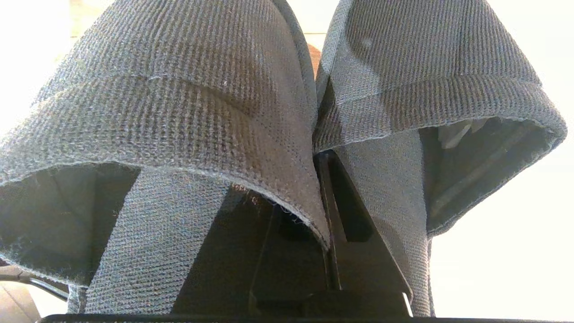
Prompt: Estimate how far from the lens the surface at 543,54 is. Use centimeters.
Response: 38.0 centimeters

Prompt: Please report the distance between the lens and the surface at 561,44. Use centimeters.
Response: 37.5 centimeters

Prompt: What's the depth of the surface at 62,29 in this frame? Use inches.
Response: 15.1 inches

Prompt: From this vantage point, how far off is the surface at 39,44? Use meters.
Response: 0.391 meters

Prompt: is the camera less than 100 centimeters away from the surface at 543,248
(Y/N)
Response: Y

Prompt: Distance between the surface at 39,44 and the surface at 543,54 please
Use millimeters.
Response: 682 millimeters

